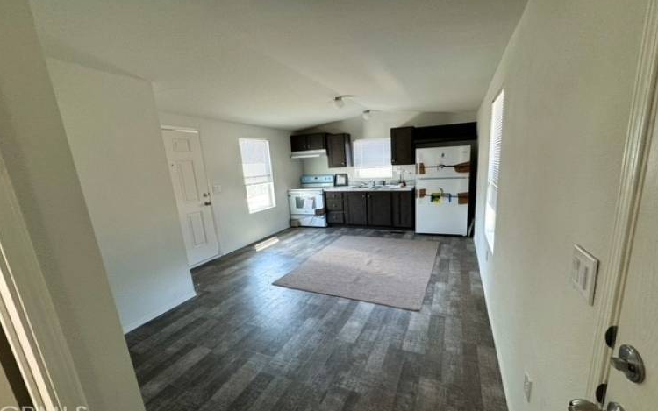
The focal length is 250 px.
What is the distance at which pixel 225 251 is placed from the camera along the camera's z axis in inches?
170

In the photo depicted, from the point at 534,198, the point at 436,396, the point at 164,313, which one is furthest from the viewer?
the point at 164,313

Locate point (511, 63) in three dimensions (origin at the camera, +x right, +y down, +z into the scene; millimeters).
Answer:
(1166, -906, 1630)

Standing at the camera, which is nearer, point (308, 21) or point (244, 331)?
point (308, 21)

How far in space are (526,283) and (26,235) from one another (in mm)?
1761

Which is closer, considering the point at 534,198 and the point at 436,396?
the point at 534,198

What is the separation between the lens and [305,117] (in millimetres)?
4909

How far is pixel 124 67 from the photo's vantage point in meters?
2.13

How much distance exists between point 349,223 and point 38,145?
5.19 m

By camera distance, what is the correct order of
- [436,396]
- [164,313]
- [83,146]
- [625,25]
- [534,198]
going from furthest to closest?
[164,313] → [83,146] → [436,396] → [534,198] → [625,25]

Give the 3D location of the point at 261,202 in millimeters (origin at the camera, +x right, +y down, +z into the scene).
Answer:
(-1439, -49, 5270)

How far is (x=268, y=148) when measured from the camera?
5.34 metres

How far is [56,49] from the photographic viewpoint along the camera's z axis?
1.74 metres

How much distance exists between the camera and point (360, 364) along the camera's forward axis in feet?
6.02

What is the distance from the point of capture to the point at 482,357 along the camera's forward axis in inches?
72.5

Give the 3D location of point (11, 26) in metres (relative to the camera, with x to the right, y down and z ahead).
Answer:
(-0.77, -0.43, 0.61)

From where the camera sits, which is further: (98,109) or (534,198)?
(98,109)

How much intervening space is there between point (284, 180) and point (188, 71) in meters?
3.58

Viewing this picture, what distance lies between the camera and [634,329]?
0.46 metres

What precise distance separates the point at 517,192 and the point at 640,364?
1.15 metres

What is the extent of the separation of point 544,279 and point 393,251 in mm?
3167

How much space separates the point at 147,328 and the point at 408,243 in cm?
379

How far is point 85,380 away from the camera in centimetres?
71
